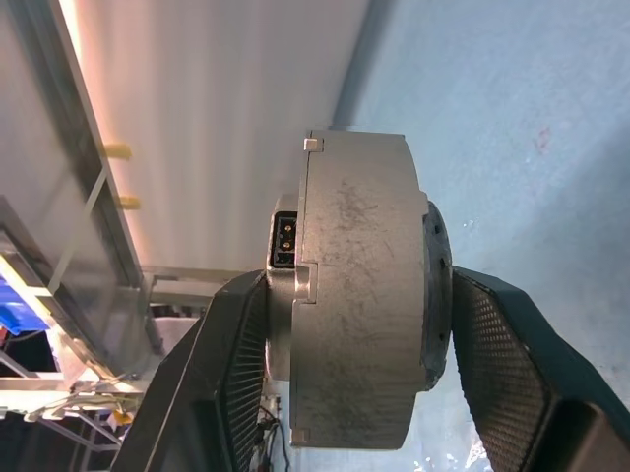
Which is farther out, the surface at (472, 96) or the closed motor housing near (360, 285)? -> surface at (472, 96)
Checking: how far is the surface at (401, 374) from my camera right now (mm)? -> 83
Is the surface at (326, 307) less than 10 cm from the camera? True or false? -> true
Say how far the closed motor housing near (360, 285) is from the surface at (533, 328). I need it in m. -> 0.033
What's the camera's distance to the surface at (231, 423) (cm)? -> 6.7
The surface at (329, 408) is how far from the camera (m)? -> 0.088
